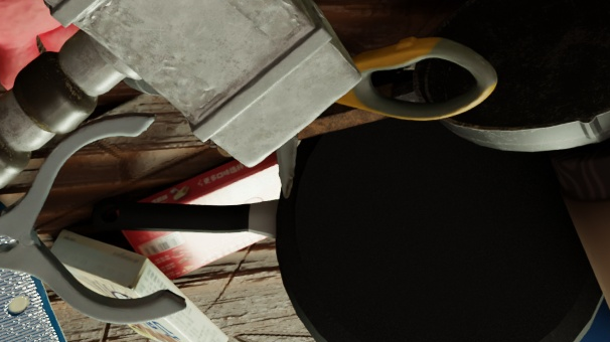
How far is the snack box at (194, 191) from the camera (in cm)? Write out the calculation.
Edge pixels: (132, 248), (280, 180)
Real size ≈ 12.4 cm
Size in pixels = √((280 - 132)² + (248 - 180)²) = 163 px
Focal length ≈ 920 px
Depth = focal length × real size / size in pixels = 920 × 12.4 / 163 = 70.0 cm
